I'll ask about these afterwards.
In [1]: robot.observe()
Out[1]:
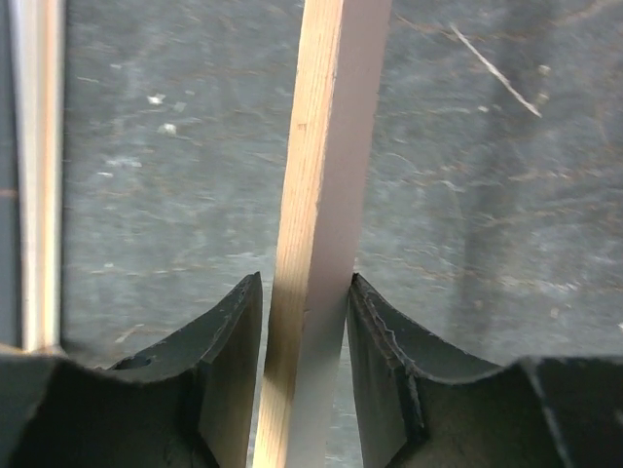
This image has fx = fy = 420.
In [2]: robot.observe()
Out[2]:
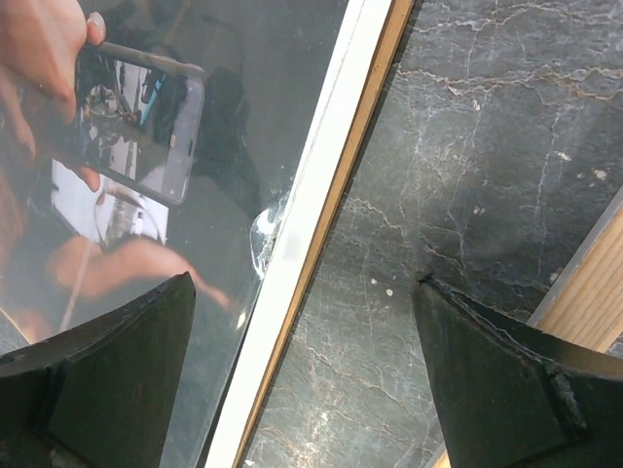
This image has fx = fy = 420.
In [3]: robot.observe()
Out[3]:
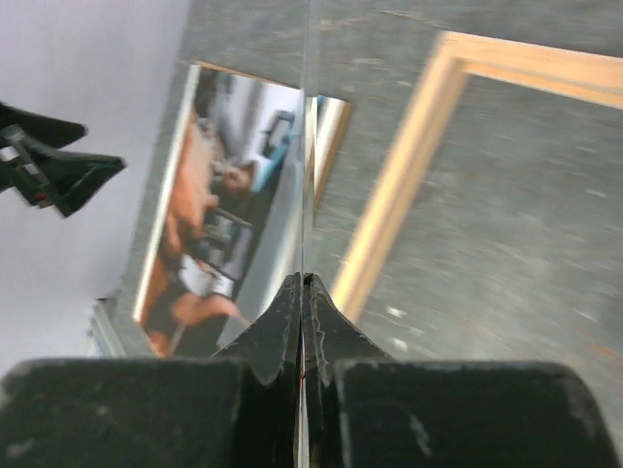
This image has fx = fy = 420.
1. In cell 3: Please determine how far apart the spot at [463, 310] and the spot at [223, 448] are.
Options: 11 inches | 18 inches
11 inches
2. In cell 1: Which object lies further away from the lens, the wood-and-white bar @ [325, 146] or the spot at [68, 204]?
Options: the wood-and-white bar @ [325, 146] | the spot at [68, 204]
the spot at [68, 204]
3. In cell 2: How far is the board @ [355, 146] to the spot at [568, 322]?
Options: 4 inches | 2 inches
4 inches
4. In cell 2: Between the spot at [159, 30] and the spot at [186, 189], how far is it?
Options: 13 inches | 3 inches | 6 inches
3 inches
